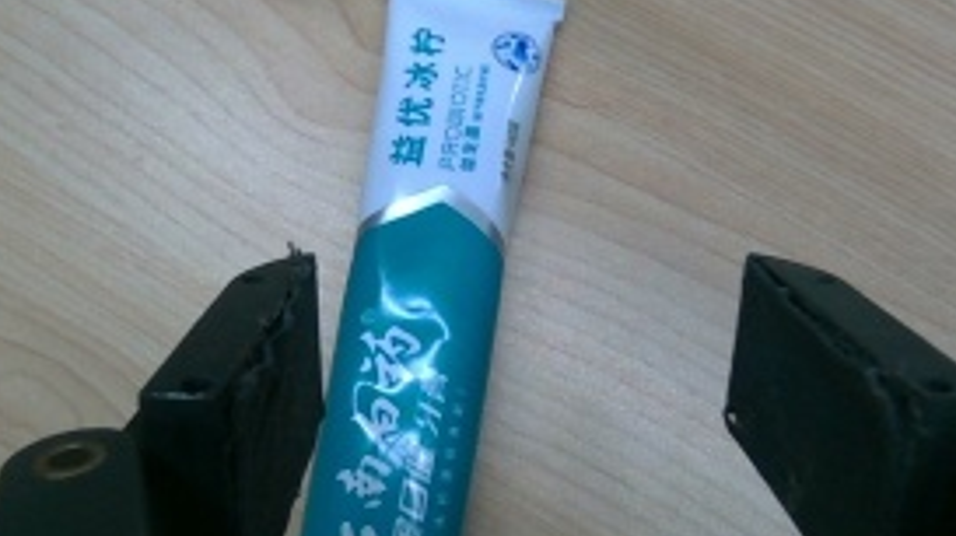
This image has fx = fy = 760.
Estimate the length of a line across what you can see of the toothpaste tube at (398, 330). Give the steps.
True size: about 3.3 cm
Opposite edges: (341, 321), (493, 346)
Size in the image = sqrt((493 - 341)^2 + (346 - 321)^2) = 154 px
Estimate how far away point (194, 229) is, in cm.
18.8
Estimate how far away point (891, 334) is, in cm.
7.8
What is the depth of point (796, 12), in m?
0.200
